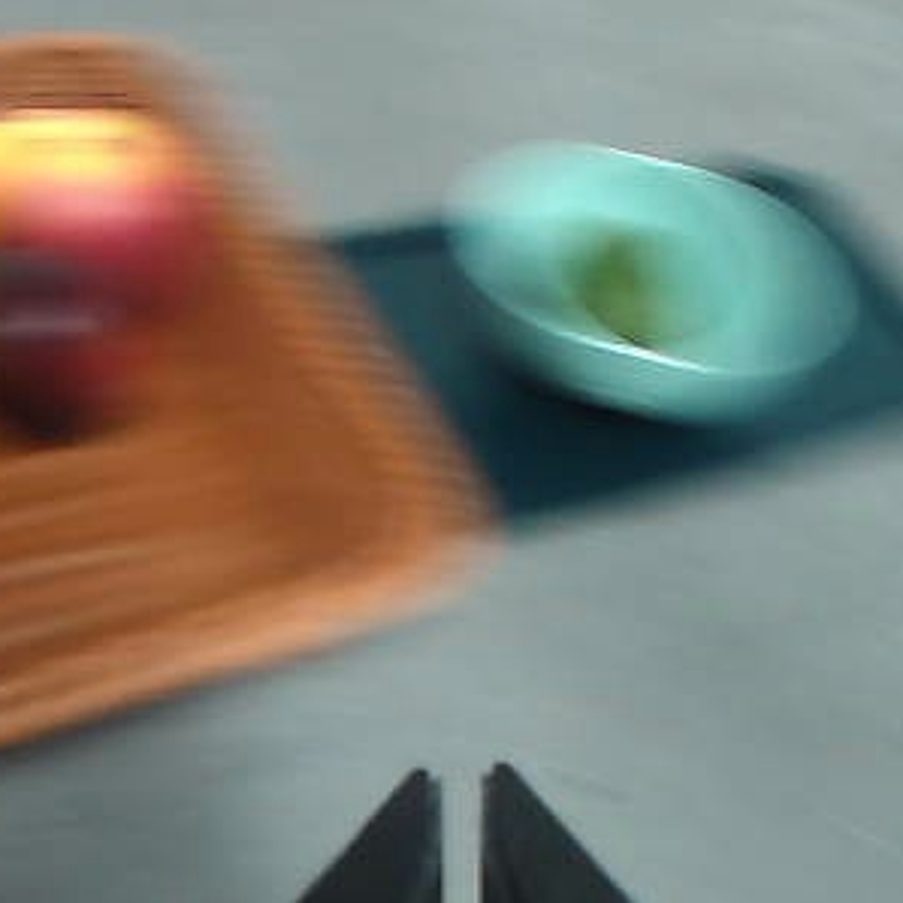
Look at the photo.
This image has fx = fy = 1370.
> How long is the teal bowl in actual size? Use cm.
Roughly 17.6 centimeters
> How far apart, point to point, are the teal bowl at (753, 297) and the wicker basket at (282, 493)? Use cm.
Roughly 20.4 centimeters
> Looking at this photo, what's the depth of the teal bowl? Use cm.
Roughly 53.9 centimeters
